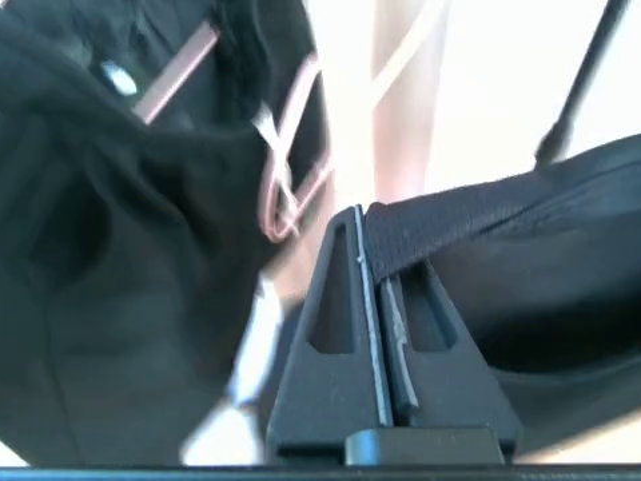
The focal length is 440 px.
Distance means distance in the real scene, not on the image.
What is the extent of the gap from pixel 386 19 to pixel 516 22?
196mm

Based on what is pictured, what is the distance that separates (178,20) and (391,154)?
595mm

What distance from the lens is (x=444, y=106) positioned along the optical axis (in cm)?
76.5

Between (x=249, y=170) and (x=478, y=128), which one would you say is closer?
(x=249, y=170)

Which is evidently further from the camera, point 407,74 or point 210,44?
point 407,74

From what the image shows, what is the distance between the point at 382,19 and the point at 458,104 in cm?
22.3

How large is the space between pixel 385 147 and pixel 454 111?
14.7 centimetres

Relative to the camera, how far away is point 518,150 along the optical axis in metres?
0.894

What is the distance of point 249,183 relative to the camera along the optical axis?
379 mm

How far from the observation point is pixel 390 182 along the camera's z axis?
0.951 m

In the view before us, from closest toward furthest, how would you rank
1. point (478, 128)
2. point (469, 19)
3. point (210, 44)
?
point (210, 44) → point (469, 19) → point (478, 128)

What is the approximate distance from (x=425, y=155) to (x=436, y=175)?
0.102m

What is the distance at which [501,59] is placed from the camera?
0.701 metres

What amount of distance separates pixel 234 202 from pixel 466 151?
667mm

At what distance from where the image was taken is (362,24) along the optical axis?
0.644 m

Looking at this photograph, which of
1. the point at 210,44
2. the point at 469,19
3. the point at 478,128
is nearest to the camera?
the point at 210,44

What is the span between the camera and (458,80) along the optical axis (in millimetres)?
727

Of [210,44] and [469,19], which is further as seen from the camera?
[469,19]

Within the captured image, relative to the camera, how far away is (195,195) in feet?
1.127

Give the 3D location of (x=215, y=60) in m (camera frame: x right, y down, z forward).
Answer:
(-0.087, -0.149, 0.364)

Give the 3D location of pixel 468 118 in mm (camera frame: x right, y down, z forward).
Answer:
(274, -228, 803)

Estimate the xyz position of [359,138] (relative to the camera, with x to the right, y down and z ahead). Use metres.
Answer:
(0.076, -0.199, 0.851)

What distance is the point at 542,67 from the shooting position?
0.713m
